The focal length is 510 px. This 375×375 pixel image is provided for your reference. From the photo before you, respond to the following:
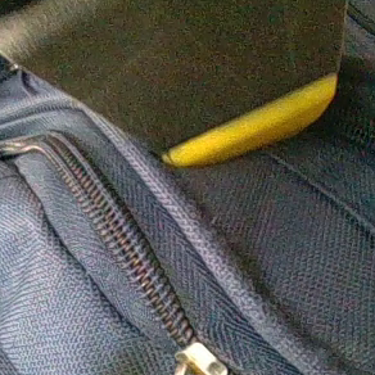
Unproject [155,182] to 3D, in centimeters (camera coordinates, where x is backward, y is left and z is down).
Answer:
(-9.8, 0.6, -0.1)

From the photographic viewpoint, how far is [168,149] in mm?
100

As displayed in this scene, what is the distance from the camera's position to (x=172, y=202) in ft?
0.31

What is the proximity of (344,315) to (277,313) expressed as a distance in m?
0.01

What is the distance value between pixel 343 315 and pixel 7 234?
6.8 centimetres

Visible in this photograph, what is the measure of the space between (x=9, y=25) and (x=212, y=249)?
0.05 meters

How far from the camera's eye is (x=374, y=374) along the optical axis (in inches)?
3.27

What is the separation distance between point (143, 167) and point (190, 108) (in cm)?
1.6

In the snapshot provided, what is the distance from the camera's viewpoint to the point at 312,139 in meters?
0.11

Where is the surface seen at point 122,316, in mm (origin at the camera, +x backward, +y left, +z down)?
(-90, 12, 23)

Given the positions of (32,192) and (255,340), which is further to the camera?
(32,192)

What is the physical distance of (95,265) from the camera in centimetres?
9.5

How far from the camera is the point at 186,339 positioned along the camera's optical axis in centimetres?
8.4

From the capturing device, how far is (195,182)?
0.10 meters

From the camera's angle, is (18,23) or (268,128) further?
(268,128)

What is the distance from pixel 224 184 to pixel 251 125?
13 mm

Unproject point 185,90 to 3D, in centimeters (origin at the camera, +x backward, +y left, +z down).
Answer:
(-8.8, 0.0, -1.6)

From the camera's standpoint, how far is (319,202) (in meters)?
0.10

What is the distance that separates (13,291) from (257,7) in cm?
6.9

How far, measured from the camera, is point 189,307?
8.7cm

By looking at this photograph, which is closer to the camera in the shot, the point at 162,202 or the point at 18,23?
the point at 18,23
